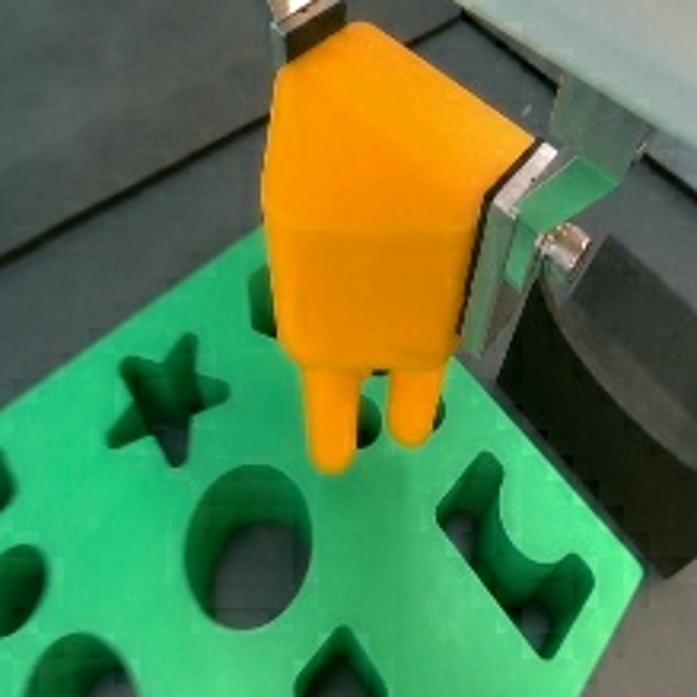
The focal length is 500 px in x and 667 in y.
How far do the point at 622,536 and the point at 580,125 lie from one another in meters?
0.236

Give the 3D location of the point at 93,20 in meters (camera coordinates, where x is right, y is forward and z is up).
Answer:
(-0.174, 0.337, 0.168)

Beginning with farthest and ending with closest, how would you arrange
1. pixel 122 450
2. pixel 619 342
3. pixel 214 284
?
1. pixel 619 342
2. pixel 214 284
3. pixel 122 450

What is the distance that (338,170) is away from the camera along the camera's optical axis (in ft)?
0.378

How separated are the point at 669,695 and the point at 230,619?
212mm

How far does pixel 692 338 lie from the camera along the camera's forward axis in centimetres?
29.7

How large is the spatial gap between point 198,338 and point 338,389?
0.127 m

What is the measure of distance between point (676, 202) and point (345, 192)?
397 millimetres

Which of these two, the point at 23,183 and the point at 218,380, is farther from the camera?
the point at 23,183

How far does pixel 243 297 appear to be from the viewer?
0.885 ft

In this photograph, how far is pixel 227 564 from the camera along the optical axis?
25.0 centimetres

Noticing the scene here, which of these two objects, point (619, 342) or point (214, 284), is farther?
point (619, 342)

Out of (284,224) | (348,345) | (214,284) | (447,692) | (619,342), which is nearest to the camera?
(284,224)

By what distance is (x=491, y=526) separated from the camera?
0.232 metres

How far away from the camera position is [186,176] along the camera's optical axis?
1.252 ft

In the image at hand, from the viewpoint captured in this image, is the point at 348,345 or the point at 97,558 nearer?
the point at 348,345

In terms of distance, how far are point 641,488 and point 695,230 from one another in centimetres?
21.9

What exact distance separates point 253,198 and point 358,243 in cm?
27.9

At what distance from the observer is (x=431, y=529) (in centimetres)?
21.7

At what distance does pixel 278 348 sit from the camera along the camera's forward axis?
25.7 centimetres

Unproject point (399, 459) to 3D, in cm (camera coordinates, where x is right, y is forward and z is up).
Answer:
(2.4, 23.1, -3.8)

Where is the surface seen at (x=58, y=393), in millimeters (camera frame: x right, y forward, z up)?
(-138, 239, -16)

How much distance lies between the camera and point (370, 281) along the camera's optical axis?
12.1 centimetres
